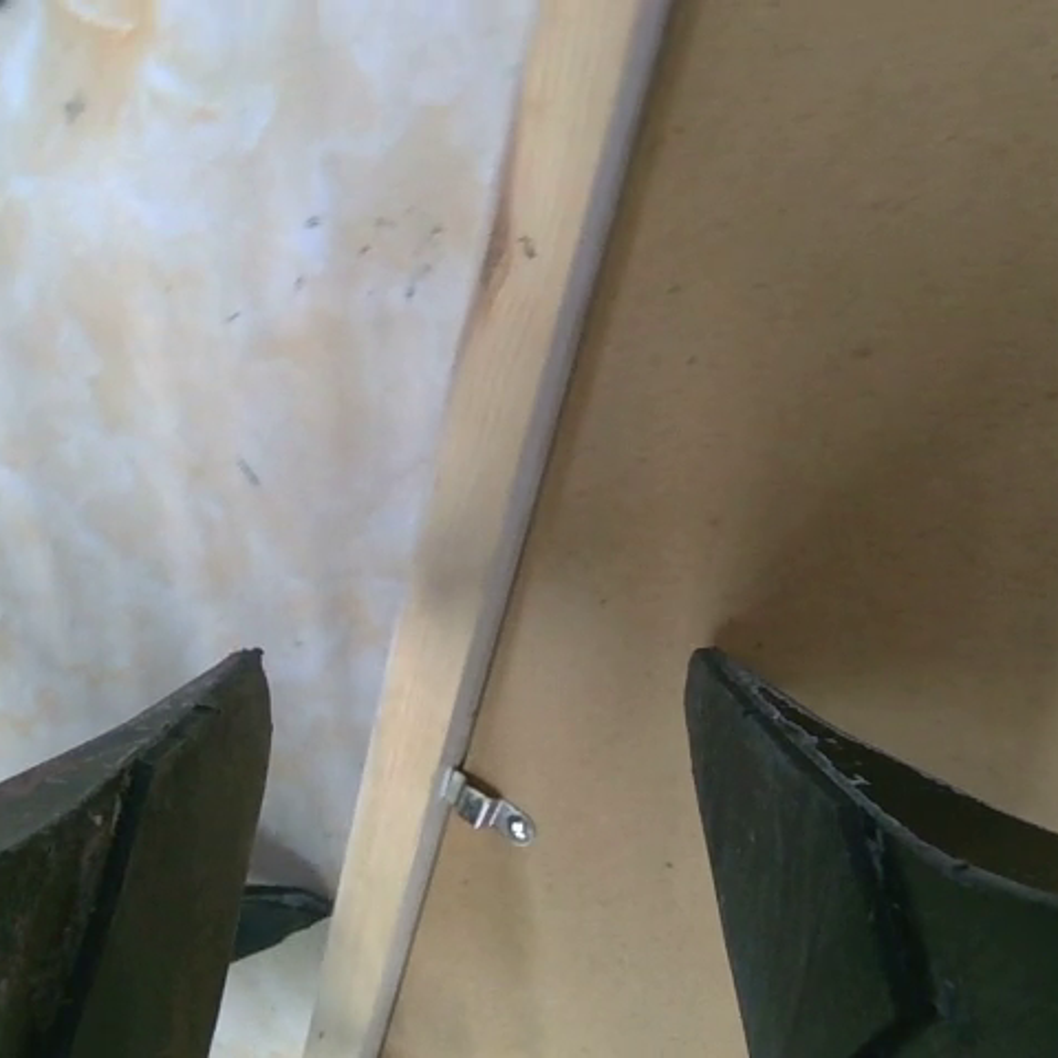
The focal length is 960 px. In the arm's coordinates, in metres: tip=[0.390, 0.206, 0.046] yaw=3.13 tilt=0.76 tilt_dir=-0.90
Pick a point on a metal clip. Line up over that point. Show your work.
Metal clip: pixel (481, 805)
Spot straight below the gripper: (544, 622)
Offset right in the image: about -0.013 m
Offset up in the image: about -0.040 m
Image right, in the arm's axes = (cos(yaw), sin(yaw)) = (cos(3.13), sin(3.13)) = (-1.000, 0.012)
Image up, in the arm's axes = (-sin(yaw), cos(yaw)) = (-0.012, -1.000)
Move = offset right * image right + offset up * image up = -0.013 * (-1.000, 0.012) + (-0.040) * (-0.012, -1.000) = (0.013, 0.040) m
New position = tip + move = (0.390, 0.206) + (0.013, 0.040) = (0.403, 0.246) m
Length of the move = sqrt(0.013^2 + 0.040^2) = 0.042 m
Already lined up (within 0.02 m)? 0.042 >= 0.02, so no
